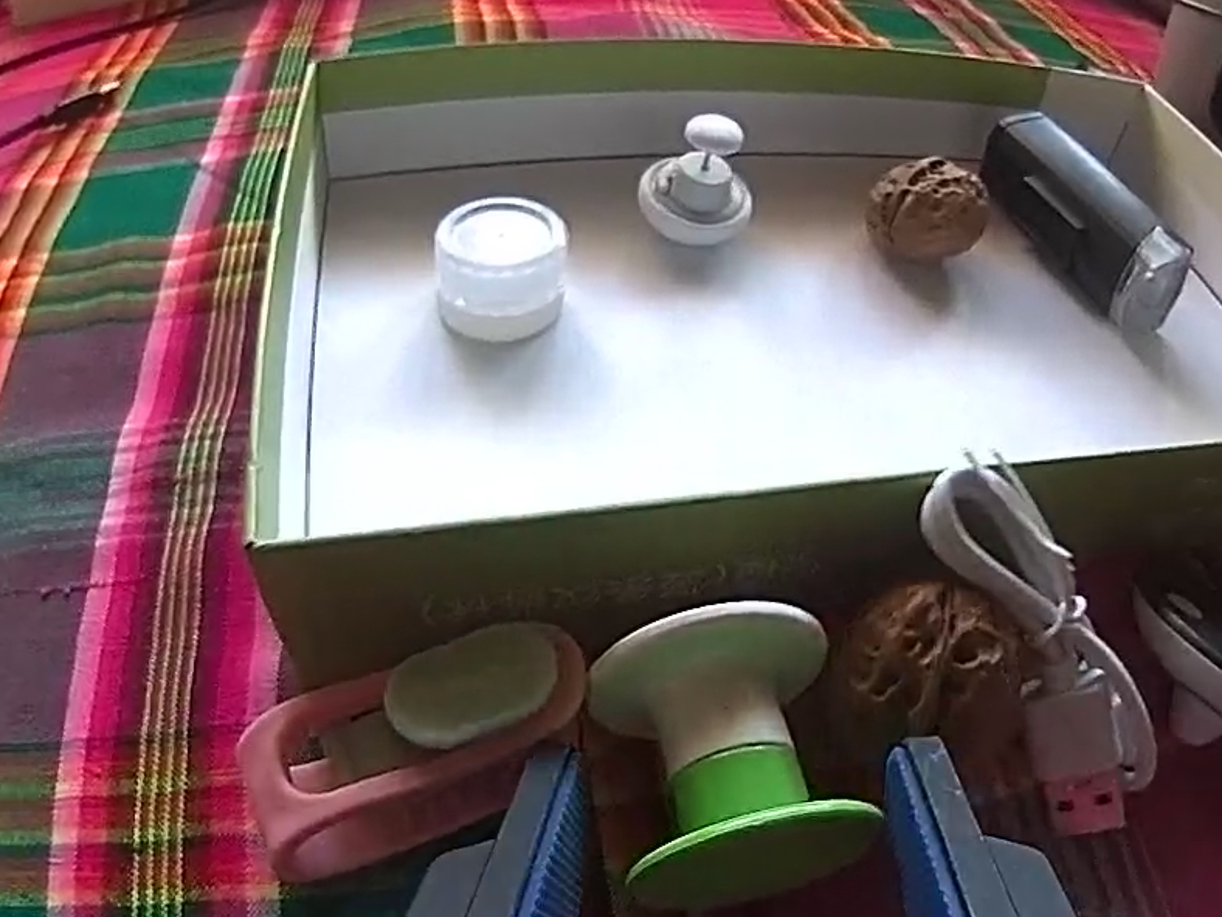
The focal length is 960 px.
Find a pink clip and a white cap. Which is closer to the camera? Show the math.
Pink clip: at (315, 823), depth ≈ 10.5 cm
White cap: at (497, 249), depth ≈ 17.6 cm
Depths: 10.5 < 17.6
Closer to the camera: pink clip
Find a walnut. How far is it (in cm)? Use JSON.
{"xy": [928, 213], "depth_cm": 20.6}
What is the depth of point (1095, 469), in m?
0.142
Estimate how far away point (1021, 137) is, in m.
0.230
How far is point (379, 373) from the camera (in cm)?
17.6
